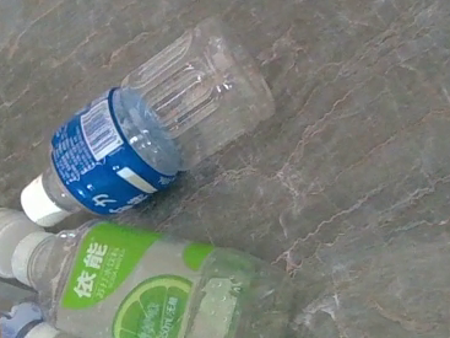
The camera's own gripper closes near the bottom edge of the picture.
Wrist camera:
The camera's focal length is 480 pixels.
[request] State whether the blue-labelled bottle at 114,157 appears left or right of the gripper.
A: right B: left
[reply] B
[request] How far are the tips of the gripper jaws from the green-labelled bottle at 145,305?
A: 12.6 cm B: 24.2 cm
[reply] A
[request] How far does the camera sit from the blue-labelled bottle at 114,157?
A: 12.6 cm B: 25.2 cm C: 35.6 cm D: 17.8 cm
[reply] B
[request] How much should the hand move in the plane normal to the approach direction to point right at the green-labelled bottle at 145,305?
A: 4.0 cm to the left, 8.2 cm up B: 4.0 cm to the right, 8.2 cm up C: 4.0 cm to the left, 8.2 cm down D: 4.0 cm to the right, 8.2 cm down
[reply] C
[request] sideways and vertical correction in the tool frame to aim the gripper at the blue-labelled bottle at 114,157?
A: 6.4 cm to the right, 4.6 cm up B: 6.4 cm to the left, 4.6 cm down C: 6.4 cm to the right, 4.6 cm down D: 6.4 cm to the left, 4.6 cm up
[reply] B
